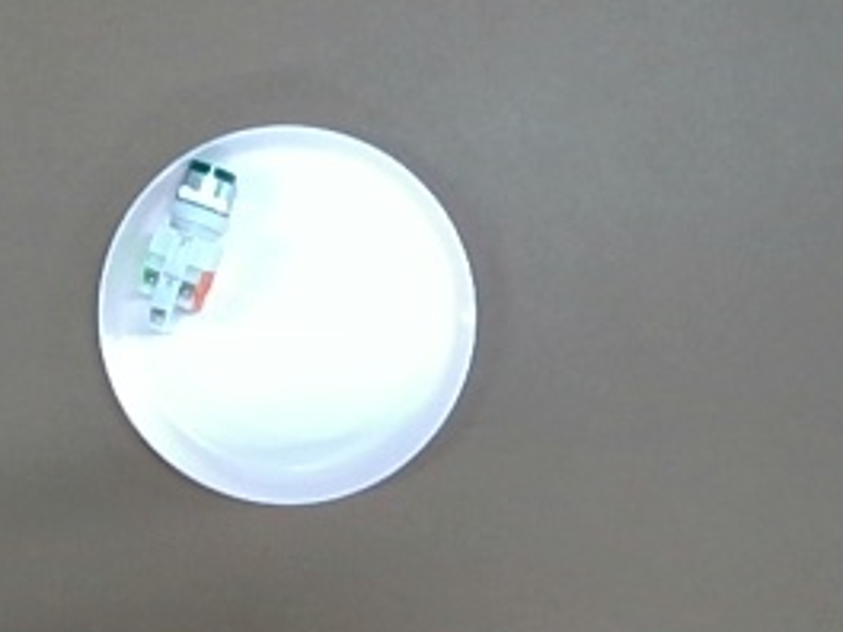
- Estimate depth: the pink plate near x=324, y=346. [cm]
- Roughly 61.8 cm.
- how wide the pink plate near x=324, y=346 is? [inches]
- I'd say 7.2 in.
